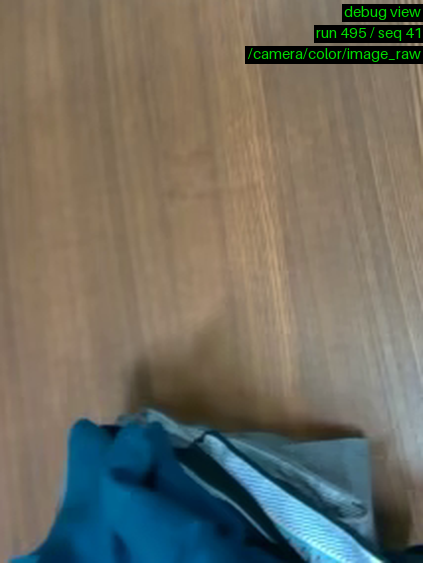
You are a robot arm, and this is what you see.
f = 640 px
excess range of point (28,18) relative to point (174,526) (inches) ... 8
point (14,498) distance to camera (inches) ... 26
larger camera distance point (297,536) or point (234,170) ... point (234,170)
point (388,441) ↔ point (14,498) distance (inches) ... 14
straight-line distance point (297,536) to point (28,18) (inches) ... 20
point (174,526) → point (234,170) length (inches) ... 10
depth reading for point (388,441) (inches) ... 19
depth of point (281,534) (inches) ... 18
